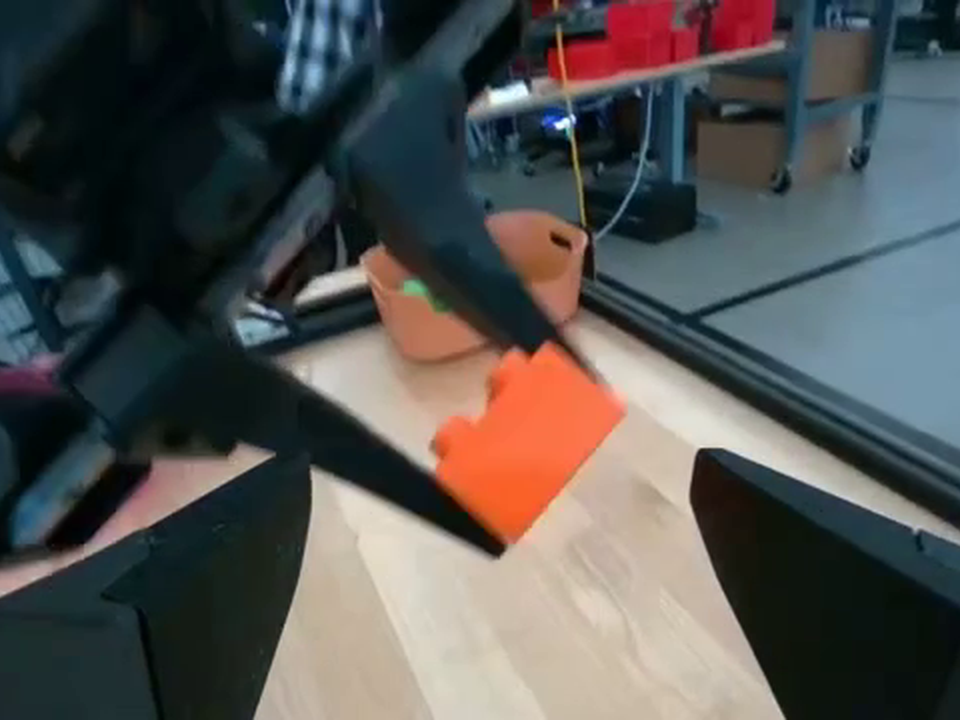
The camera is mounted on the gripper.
Measured from the fingertips, the orange block at column 513, row 453 is 0.021m away.
